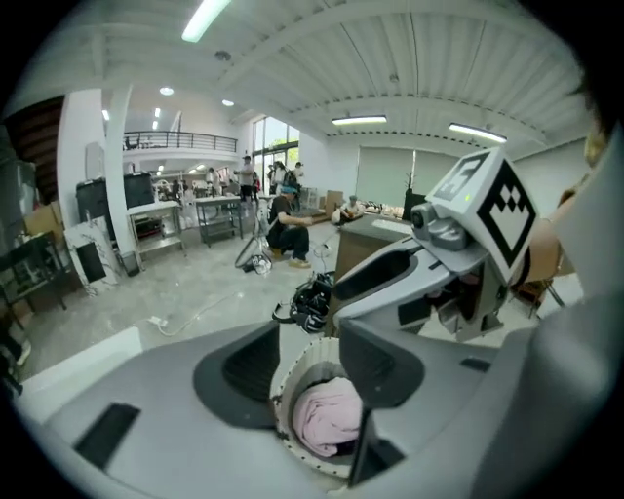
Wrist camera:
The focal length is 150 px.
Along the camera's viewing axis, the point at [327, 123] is 324.8 centimeters out.
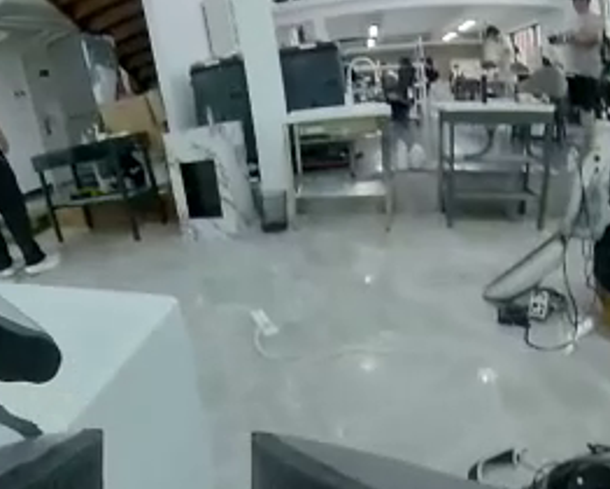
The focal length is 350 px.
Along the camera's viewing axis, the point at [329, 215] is 285.1 centimeters out.
